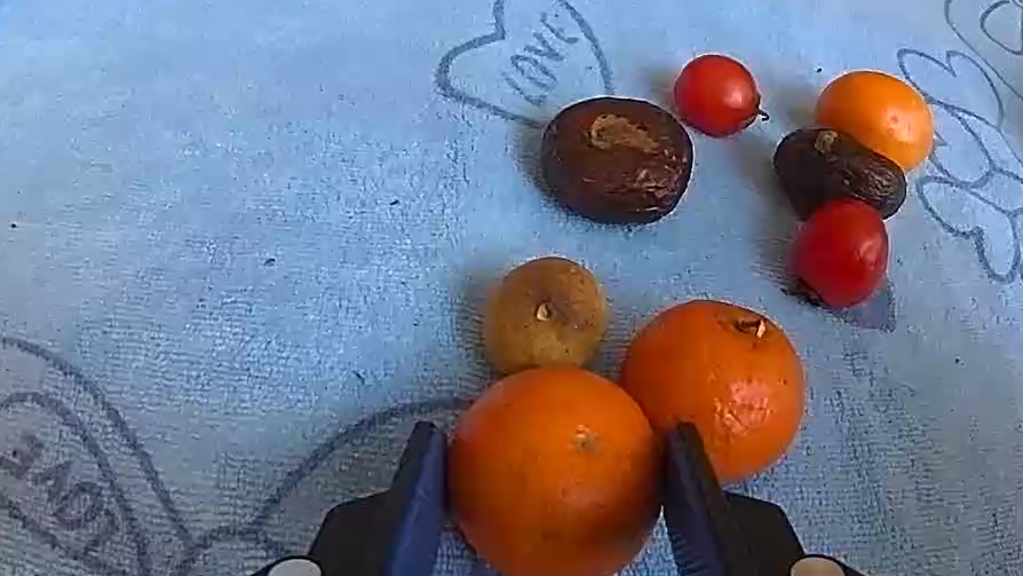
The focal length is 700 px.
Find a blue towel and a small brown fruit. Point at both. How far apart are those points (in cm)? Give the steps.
Blue towel: pixel (84, 218), depth ≈ 14.6 cm
Small brown fruit: pixel (547, 310), depth ≈ 13.9 cm
Offset across the image ≈ 11.7 cm
Depth offset = 14.6 − 13.9 = 0.7 cm
Total distance = √(offset across the image² + depth offset²) = √(11.7² + 0.7²) = 11.7 cm
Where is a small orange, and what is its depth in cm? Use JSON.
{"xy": [706, 363], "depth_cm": 12.8}
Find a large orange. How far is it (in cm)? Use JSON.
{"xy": [554, 456], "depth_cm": 10.8}
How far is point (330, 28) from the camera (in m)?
0.21
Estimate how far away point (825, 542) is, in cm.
13.6
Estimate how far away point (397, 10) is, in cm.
22.5
